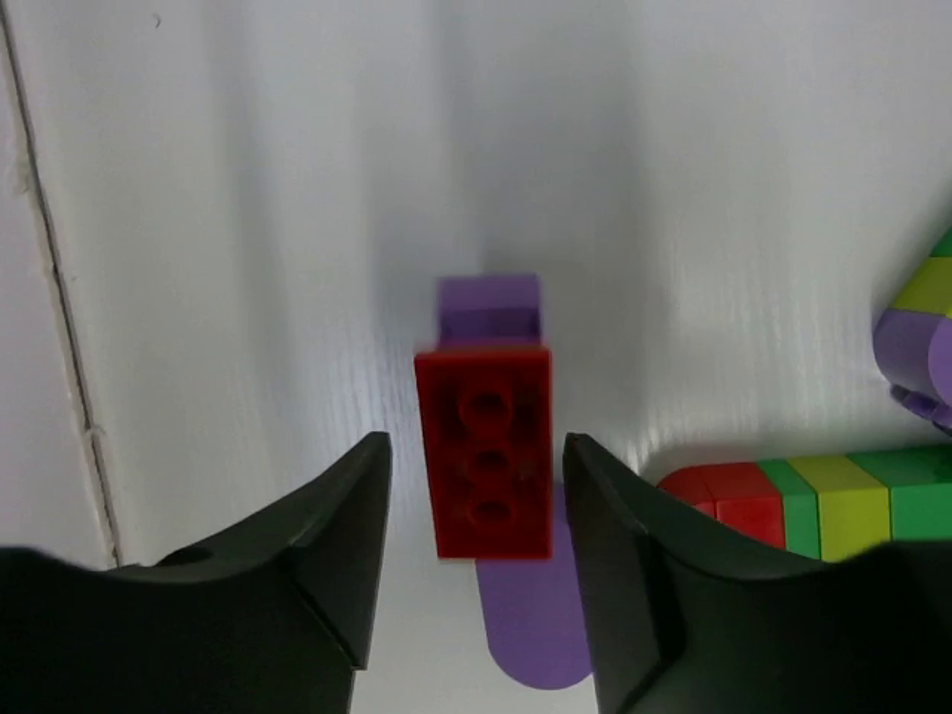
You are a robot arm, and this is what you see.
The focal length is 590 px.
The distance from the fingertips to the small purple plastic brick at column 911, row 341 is five inches.
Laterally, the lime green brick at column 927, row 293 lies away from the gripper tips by five inches to the right.
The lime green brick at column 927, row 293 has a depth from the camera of seven inches.
